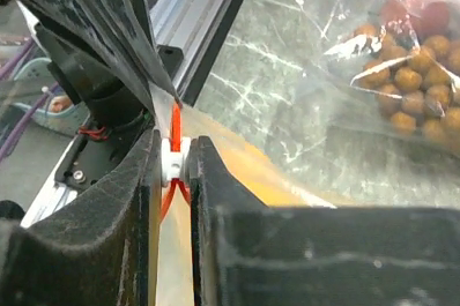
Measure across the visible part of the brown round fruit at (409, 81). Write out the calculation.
Real size ≈ 2.2 cm
Edges: (395, 73), (419, 87)
Size in the image = √((419 − 395)² + (87 − 73)²) = 28 px
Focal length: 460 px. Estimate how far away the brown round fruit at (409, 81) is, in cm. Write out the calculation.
Distance from the camera = focal length × real size / size in the image = 460 × 2.2 / 28 = 36.1 cm
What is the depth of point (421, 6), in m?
0.416
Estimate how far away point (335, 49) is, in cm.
41.5
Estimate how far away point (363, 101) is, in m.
0.383
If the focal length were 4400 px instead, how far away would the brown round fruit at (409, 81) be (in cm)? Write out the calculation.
Distance from the camera = focal length × real size / size in the image = 4400 × 2.2 / 28 = 345.7 cm
